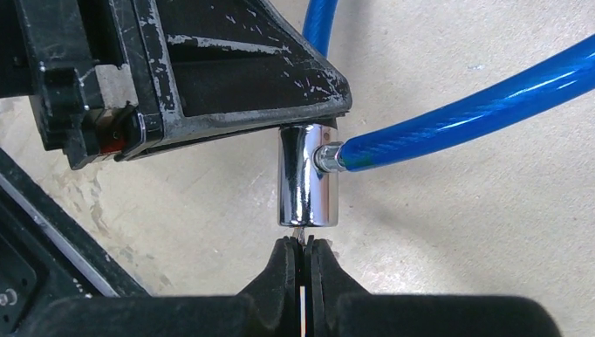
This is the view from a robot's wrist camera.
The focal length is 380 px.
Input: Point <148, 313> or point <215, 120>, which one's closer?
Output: Point <148, 313>
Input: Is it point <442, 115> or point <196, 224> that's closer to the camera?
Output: Point <442, 115>
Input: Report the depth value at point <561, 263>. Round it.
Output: ~7 in
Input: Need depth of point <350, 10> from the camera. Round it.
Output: ~8 in
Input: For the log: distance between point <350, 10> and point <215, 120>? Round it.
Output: ~5 in
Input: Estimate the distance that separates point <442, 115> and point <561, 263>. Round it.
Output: ~5 in
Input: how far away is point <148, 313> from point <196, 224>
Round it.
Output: ~9 in
